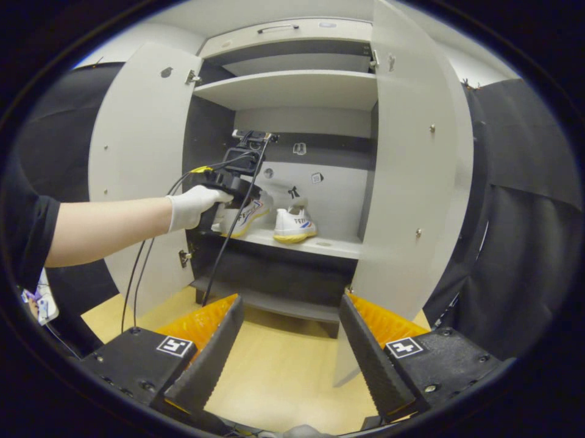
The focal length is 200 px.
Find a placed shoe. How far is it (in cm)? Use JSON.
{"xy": [294, 225], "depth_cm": 41.6}
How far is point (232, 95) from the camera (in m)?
0.445
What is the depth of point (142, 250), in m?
0.355
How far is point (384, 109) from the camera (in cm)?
25.2
